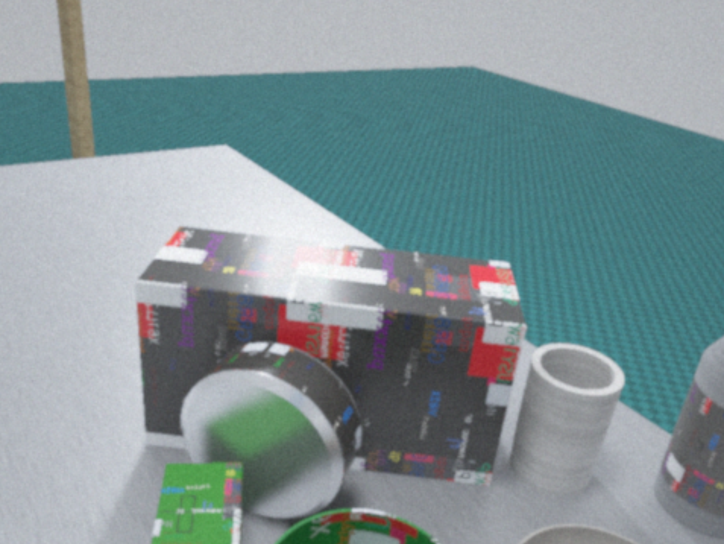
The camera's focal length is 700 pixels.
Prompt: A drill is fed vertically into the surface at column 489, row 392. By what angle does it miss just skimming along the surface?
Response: 0°.

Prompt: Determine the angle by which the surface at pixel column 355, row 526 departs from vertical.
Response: 3°.

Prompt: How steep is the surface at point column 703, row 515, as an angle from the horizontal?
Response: 89°.

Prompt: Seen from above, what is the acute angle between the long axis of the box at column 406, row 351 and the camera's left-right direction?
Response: 4°.

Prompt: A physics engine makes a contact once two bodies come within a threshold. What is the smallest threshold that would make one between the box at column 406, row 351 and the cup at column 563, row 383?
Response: 0.013 meters.

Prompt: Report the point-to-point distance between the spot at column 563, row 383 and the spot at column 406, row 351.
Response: 0.109 meters.

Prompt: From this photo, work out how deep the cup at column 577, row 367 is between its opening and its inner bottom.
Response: 0.065 meters.

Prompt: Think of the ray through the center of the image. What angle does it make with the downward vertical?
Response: 64°.

